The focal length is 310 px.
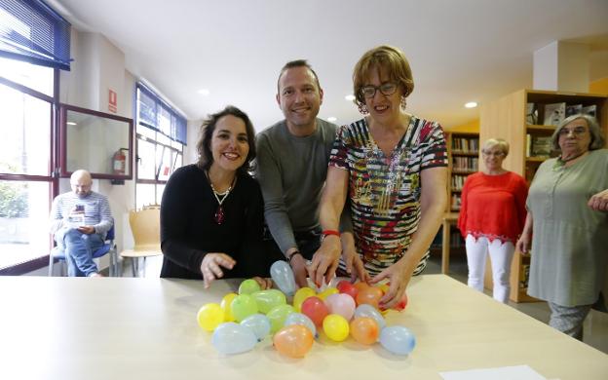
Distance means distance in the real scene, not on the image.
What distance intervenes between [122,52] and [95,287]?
4.12 metres

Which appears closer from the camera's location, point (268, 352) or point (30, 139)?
point (268, 352)

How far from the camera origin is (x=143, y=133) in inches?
227

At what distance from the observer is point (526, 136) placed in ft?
11.4

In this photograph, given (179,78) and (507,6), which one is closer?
(507,6)

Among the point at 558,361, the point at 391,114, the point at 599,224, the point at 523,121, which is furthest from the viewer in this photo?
the point at 523,121

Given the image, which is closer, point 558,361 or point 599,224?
point 558,361

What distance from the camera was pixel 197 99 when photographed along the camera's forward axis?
633 centimetres

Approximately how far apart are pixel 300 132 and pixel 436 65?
12.9 feet

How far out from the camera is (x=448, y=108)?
6.80 m

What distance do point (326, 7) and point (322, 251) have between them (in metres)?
2.83

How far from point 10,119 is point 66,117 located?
1.58ft

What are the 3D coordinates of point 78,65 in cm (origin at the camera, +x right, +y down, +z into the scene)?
(-275, -151, 380)

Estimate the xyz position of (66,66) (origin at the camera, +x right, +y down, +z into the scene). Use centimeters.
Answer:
(-252, -131, 331)

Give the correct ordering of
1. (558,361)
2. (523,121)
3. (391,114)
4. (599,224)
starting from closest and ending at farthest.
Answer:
(558,361)
(391,114)
(599,224)
(523,121)

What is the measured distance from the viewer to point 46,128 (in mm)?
3494

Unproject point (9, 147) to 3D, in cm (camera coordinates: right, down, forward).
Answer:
(-288, -41, 305)

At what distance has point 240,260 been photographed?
143 centimetres

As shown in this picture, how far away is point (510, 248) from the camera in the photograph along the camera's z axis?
2.82 m

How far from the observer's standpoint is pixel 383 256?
127cm

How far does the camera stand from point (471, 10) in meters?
3.10

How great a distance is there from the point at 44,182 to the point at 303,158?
3.53 metres

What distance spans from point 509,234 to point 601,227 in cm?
94
